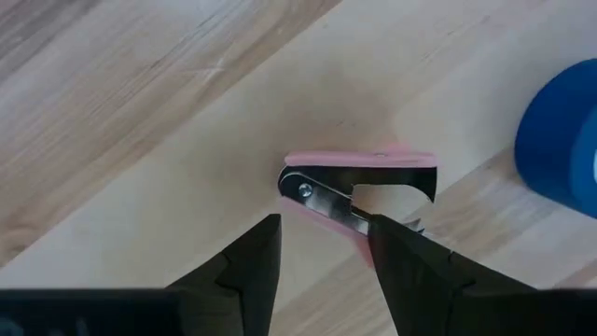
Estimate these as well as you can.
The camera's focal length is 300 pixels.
The pink staple remover is located 0.018 m from the end effector's fingertips.
